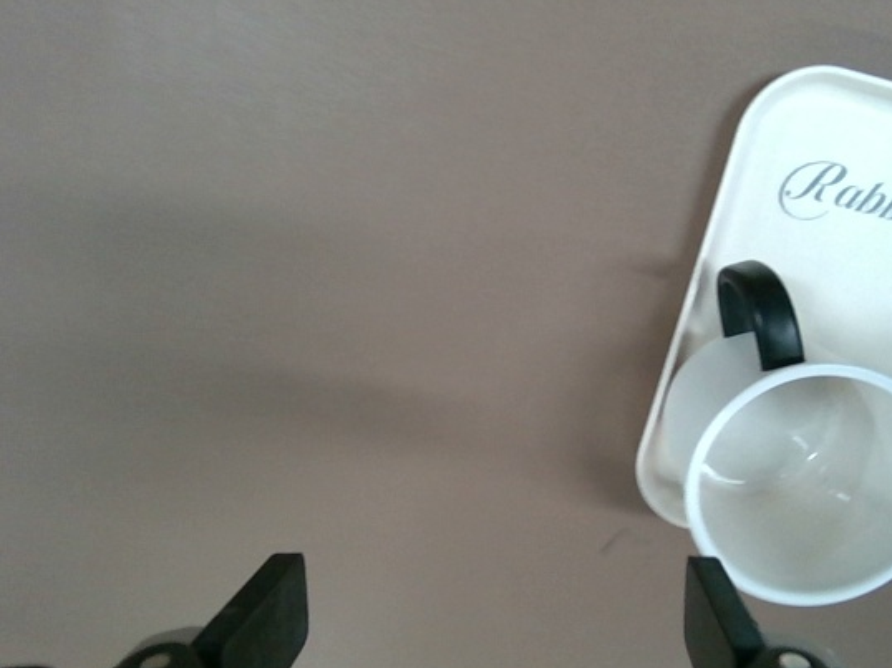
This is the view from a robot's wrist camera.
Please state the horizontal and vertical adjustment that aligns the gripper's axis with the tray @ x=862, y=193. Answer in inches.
right 6.2in; up 4.8in
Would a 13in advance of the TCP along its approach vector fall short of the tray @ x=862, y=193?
no
